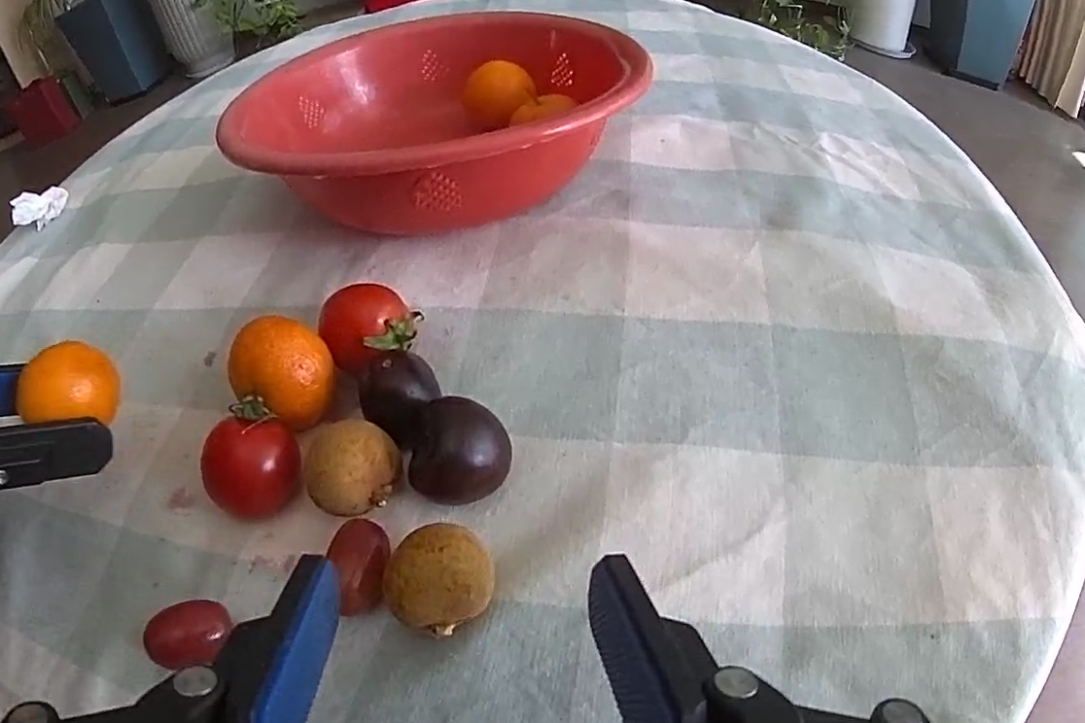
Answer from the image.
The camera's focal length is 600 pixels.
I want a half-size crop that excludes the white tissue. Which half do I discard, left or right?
left

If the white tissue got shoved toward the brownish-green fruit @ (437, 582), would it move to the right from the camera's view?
yes

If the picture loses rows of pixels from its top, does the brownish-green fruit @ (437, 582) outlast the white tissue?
yes

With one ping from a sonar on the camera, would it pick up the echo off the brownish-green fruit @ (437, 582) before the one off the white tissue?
yes

